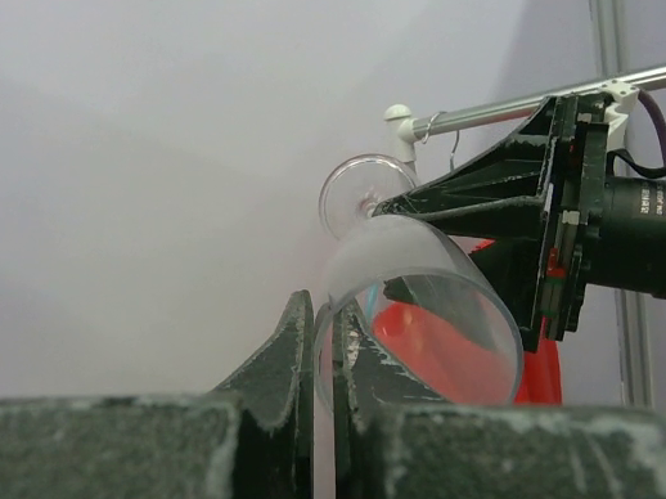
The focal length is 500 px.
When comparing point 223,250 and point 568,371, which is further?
point 568,371

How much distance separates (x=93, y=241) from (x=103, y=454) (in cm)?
58.2

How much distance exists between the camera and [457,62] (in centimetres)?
66.1

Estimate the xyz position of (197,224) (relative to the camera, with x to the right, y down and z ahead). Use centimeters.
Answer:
(-15.8, -2.9, 58.6)

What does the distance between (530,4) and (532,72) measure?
9.3 cm

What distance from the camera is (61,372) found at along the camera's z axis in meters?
0.567

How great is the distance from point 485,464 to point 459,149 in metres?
0.684

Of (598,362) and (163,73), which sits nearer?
(163,73)

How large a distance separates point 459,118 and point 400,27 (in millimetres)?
207

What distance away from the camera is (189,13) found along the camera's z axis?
54.9cm

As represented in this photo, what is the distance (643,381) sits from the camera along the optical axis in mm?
828

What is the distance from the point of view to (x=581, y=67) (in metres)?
0.723

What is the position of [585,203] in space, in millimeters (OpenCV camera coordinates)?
(113, -20, 222)

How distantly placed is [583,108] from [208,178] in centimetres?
42.5

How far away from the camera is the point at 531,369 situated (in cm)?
58.7

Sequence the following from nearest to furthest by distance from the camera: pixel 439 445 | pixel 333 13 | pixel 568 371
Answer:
pixel 439 445, pixel 333 13, pixel 568 371

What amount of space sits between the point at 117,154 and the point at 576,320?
0.488m

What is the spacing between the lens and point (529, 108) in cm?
44.8

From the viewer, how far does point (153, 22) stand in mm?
540

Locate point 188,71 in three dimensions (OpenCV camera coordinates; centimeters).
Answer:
(-16.3, -20.1, 55.8)

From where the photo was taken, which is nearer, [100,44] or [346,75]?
[100,44]

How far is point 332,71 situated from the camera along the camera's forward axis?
2.000 feet

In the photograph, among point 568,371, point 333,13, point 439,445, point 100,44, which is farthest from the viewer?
point 568,371
